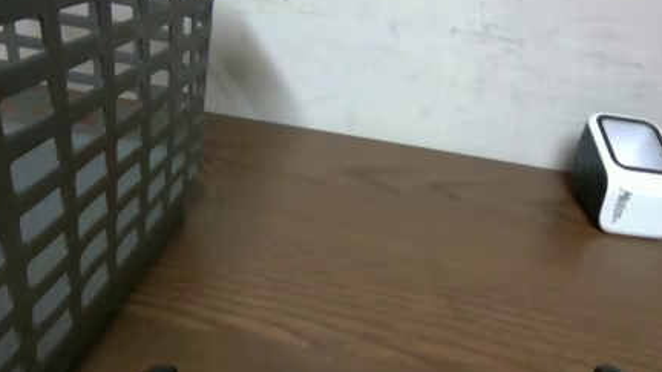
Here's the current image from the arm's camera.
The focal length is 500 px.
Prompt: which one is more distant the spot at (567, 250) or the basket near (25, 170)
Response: The spot at (567, 250) is the more distant one.

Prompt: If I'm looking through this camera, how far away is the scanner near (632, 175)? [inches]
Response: Approximately 18.1 in.

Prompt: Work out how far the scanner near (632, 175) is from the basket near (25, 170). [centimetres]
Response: Just about 48.6 cm.

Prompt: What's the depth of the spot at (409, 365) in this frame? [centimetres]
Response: I'd say 31.1 cm.

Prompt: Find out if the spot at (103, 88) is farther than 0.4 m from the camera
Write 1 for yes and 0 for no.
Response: 0

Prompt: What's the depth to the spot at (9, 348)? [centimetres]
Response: 21.1 cm, roughly.

